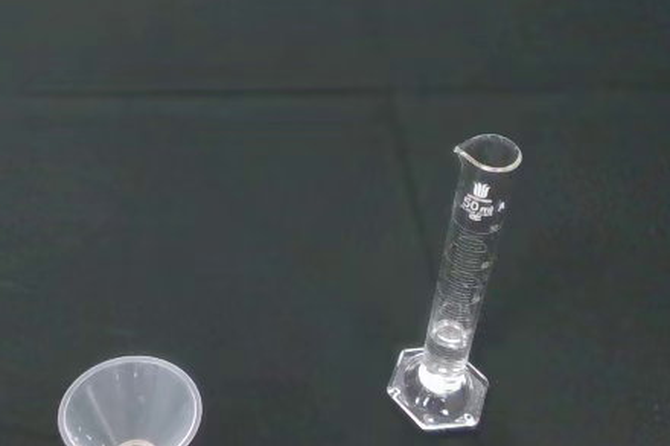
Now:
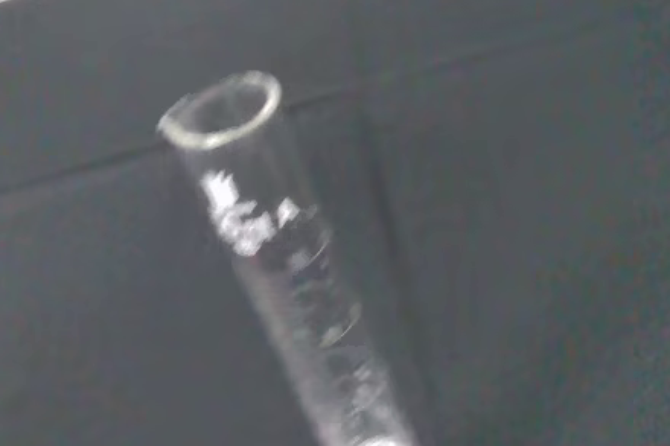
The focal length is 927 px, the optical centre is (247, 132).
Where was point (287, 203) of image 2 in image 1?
[503, 202]
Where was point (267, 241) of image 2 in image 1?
[487, 216]
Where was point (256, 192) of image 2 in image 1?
[494, 196]
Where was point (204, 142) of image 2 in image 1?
[481, 167]
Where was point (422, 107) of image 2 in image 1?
[434, 114]
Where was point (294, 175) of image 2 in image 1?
[509, 190]
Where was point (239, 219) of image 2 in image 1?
[480, 204]
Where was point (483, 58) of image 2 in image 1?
[476, 90]
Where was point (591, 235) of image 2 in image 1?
[541, 229]
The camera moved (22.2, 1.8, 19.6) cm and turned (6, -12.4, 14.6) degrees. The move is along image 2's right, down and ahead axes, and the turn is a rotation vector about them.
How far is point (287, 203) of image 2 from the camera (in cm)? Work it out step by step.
In image 1: (503, 202)
Lens distortion: small
Without the rotation = (503, 202) rotated by (-6, 12.4, -14.6) degrees = (762, 210)
Disparity in x = 762 - 287 = 475 px
Pixels from centre = 762 - 247 = 515 px
Depth = (focal length · move right - pixels from centre · move ahead) / disparity = (927 · 22.2 - 515 · 19.6) / 475 = (20579.4 - 10094) / 475 = 10485.4 / 475 = 22.1 cm
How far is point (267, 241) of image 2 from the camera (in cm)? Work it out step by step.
In image 1: (487, 216)
Lens distortion: small
Without the rotation = (487, 216) rotated by (-6, 12.4, -14.6) degrees = (749, 229)
Disparity in x = 749 - 267 = 482 px
Pixels from centre = 749 - 247 = 502 px
Depth = (focal length · move right - pixels from centre · move ahead) / disparity = (927 · 22.2 - 502 · 19.6) / 482 = (20579.4 - 9839.2) / 482 = 10740.2 / 482 = 22.3 cm
